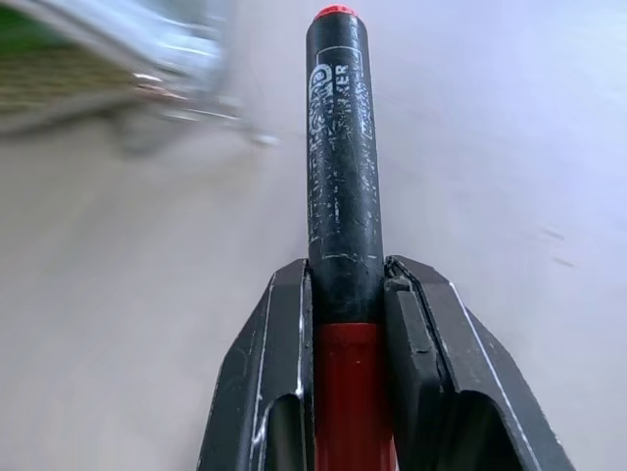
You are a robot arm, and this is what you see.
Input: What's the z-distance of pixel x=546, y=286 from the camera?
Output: 4.8 in
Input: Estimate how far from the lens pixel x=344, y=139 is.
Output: 3.7 in
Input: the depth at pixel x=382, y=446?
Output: 2.9 in
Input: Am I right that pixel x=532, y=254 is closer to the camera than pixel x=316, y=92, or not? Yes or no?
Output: No
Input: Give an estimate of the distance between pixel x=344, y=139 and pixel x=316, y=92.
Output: 0.7 in
